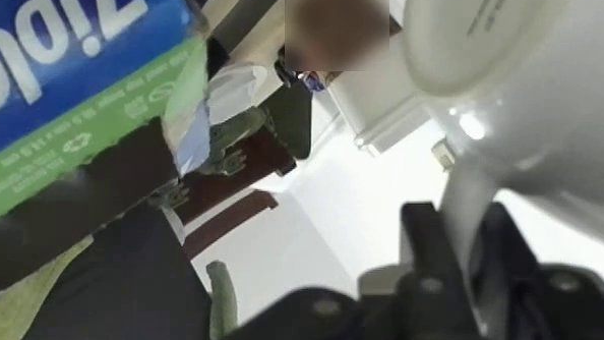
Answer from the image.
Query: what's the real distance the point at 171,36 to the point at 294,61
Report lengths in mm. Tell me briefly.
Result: From the point at 171,36 to the point at 294,61 it is 462 mm.
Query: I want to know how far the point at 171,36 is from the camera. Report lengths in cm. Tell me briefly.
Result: Along the camera's viewing axis, the point at 171,36 is 18.0 cm out.
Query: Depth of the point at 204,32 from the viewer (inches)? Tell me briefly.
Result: From the lens, the point at 204,32 is about 7.3 in away.
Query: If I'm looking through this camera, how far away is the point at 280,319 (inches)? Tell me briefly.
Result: The distance from the camera to the point at 280,319 is 4.6 in.
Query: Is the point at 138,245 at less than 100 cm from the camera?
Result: yes
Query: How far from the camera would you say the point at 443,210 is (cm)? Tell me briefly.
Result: The camera is separated from the point at 443,210 by 15.9 cm.
